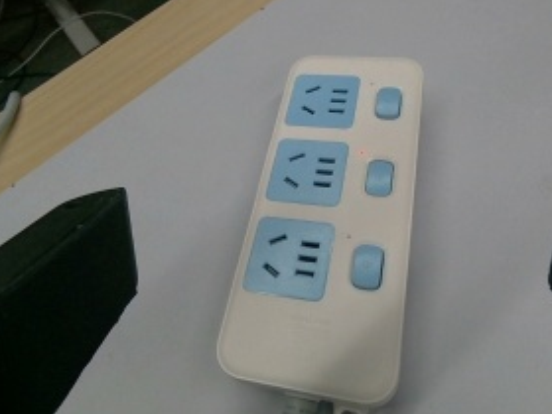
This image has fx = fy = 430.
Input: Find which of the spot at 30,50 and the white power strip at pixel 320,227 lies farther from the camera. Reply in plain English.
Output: The spot at 30,50 sits farther back.
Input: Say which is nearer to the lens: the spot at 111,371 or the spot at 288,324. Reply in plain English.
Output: The spot at 288,324 is closer.
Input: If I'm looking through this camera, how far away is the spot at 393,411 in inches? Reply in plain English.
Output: I'd estimate 6.7 inches.
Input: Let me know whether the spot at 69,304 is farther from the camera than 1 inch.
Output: Yes
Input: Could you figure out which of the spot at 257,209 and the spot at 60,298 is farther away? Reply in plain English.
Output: Looks like the spot at 257,209.
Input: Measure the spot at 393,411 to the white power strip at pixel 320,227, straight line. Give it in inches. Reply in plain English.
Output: They're about 3.1 inches apart.
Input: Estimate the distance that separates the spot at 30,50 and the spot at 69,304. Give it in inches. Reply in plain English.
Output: Approximately 62.1 inches.
